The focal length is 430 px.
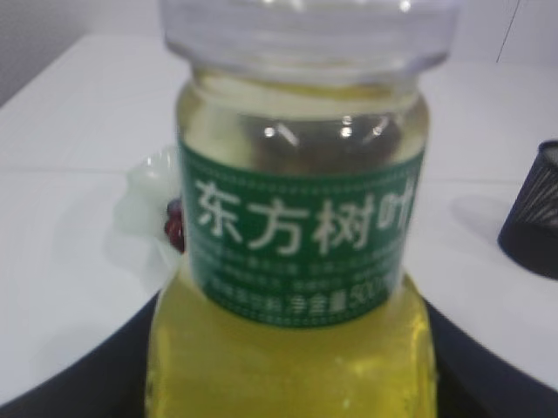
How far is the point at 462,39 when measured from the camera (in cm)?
104.7

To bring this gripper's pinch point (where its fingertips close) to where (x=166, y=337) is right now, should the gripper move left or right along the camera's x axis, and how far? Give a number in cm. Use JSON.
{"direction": "left", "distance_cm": 2.5}

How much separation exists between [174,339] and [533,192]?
369 millimetres

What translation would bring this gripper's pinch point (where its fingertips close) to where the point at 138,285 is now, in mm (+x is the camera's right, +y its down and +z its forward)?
(-108, 36, 203)

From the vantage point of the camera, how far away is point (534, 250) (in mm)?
379

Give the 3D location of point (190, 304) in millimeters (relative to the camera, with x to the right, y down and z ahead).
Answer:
(-21, 26, 101)

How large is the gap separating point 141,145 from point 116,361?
0.467 meters

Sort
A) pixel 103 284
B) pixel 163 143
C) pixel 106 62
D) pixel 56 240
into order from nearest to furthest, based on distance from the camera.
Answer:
pixel 103 284
pixel 56 240
pixel 163 143
pixel 106 62

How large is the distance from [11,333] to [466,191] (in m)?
0.455

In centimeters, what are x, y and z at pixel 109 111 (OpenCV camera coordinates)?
(-23.4, -11.5, 59.3)

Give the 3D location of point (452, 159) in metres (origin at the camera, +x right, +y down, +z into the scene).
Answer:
(0.229, -0.046, 0.569)

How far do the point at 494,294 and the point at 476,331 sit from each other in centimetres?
5.1

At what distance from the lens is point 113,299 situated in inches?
12.18

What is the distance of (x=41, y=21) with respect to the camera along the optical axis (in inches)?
35.94

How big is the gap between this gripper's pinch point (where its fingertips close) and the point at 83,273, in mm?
258

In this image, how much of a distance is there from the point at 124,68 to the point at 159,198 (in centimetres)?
48.3

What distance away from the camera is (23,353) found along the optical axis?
0.265 m

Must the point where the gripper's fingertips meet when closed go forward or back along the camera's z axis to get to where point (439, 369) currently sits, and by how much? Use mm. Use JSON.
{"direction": "back", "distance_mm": 46}

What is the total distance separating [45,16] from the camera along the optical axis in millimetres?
909

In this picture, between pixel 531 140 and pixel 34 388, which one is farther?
pixel 531 140

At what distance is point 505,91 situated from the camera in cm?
86.3

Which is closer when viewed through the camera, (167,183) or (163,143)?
(167,183)

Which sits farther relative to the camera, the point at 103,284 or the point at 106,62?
the point at 106,62

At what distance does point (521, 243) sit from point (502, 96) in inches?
21.51

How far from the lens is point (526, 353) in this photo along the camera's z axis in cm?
30.4

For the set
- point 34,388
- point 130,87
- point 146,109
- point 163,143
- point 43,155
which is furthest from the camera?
point 130,87

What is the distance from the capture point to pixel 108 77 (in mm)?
709
